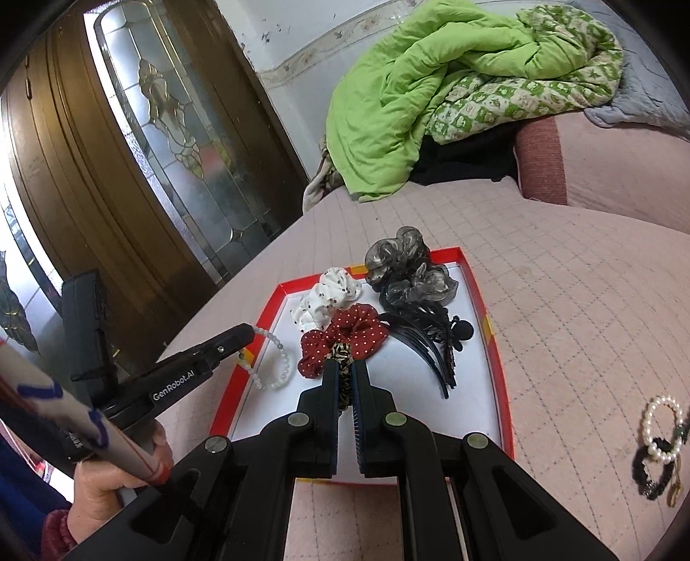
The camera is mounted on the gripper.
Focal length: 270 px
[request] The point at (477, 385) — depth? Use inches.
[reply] 8
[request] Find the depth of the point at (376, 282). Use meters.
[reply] 0.28
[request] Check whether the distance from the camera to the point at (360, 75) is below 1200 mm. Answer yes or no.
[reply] Yes
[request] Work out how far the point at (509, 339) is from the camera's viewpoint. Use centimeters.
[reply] 22
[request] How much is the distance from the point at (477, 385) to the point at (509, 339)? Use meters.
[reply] 0.06
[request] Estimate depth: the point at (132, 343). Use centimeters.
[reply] 68
